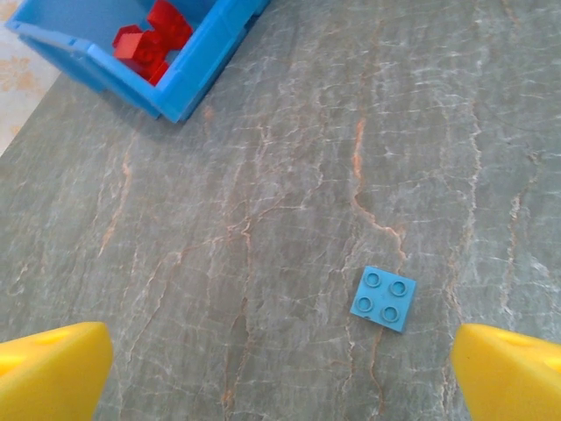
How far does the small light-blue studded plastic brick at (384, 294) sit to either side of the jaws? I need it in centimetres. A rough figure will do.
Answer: right 6
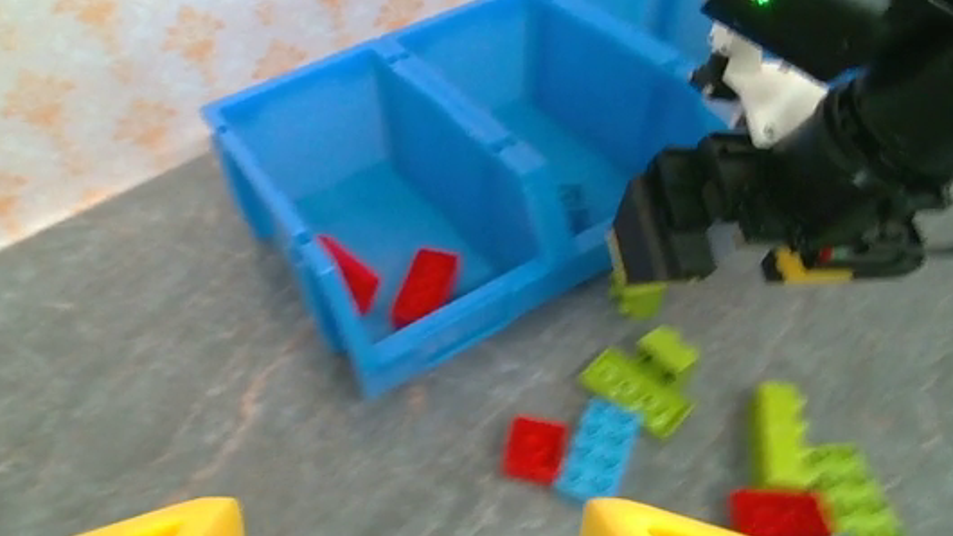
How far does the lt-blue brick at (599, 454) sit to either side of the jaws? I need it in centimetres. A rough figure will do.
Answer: right 11
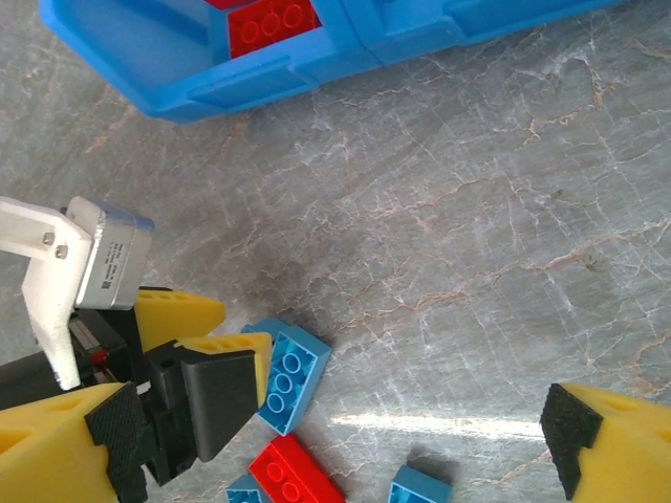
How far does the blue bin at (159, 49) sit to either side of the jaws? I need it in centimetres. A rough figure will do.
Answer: left 12
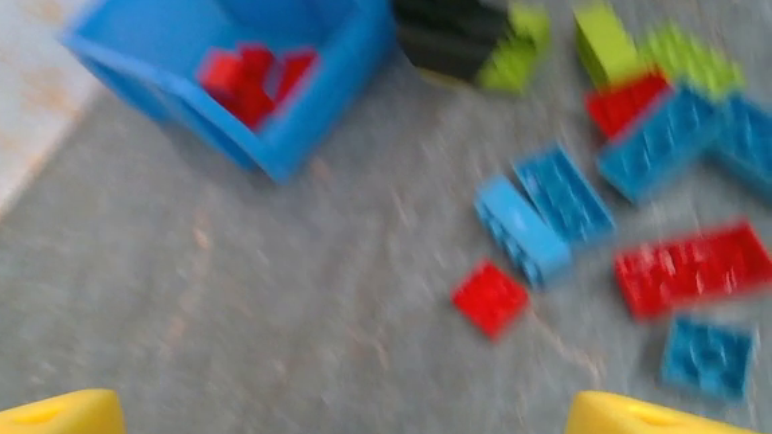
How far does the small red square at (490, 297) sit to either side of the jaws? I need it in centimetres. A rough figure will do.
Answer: right 8
